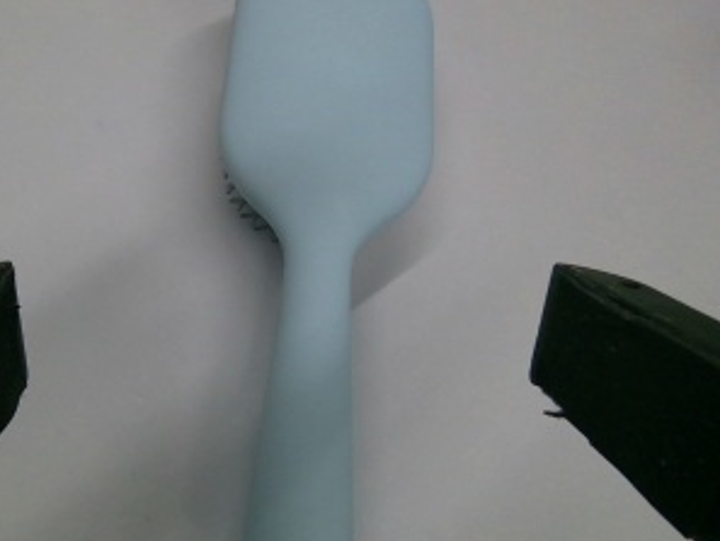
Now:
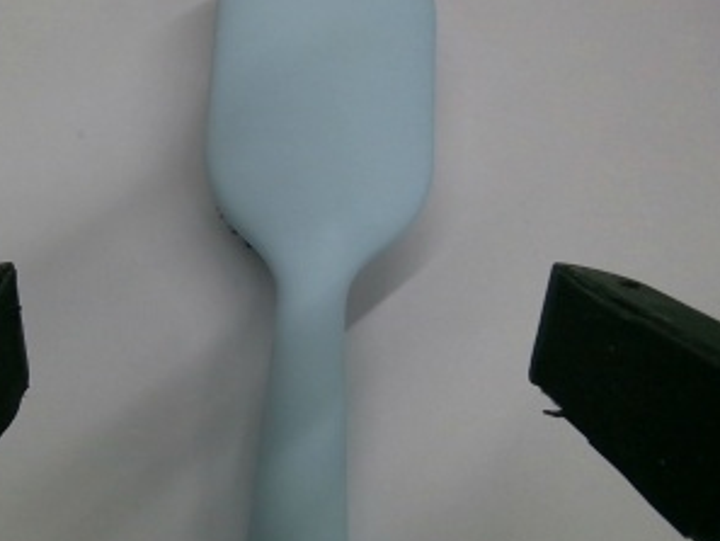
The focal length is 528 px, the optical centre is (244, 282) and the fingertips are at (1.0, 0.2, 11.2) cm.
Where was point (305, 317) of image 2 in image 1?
[311, 281]
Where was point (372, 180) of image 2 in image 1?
[377, 157]
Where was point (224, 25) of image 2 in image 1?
[241, 21]
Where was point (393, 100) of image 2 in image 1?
[397, 89]
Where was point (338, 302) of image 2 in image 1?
[343, 270]
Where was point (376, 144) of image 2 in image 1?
[381, 125]
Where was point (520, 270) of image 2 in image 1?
[517, 267]
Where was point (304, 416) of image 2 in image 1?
[307, 387]
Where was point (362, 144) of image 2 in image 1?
[368, 124]
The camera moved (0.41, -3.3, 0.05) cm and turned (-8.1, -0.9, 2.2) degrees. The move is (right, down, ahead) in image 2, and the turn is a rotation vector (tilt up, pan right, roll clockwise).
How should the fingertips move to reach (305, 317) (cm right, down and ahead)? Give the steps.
In image 1: (311, 281)
Lens distortion: small
Without the rotation = (311, 281) rotated by (8.1, 0.9, -2.2) degrees = (319, 203)
Parallax in y = 203 − 317 = -114 px
Pixels from centre = 203 − 282 = -79 px
Depth = (focal length × move down − pixels from centre × move ahead) / parallax = (528 × (-3.3) − (-79) × 0.05) / (-114) = (-1742.4 − (-3.95)) / (-114) = -1738.45 / (-114) = 15.2 cm
Right of the camera = (x − centre x) × depth / focal length = (305 − 244) × 15.2 / 528 = 1.8 cm
Down from the camera = (y − centre y) × depth / focal length = (317 − 282) × 15.2 / 528 = 1.0 cm
Offset = (right, down, depth) − fingertips = (1.8, 1.0, 15.2) − (1.0, 0.2, 11.2) = (0.8, 0.8, 4.0) cm
If I closed now, would that point be between the fingertips? no
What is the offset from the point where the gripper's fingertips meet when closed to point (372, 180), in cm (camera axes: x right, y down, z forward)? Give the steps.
In image 1: (377, 157)
Lens distortion: small
Without the rotation = (377, 157) rotated by (8.1, 0.9, -2.2) degrees = (386, 69)
Parallax in y = 69 − 180 = -111 px
Pixels from centre = 69 − 282 = -213 px
Depth = (focal length × move down − pixels from centre × move ahead) / parallax = (528 × (-3.3) − (-213) × 0.05) / (-111) = (-1742.4 − (-10.65)) / (-111) = -1731.75 / (-111) = 15.6 cm
Right of the camera = (x − centre x) × depth / focal length = (372 − 244) × 15.6 / 528 = 3.8 cm
Down from the camera = (y − centre y) × depth / focal length = (180 − 282) × 15.6 / 528 = -3.0 cm
Offset = (right, down, depth) − fingertips = (3.8, -3.0, 15.6) − (1.0, 0.2, 11.2) = (2.8, -3.2, 4.4) cm
If I closed now, would that point be between the fingertips? no
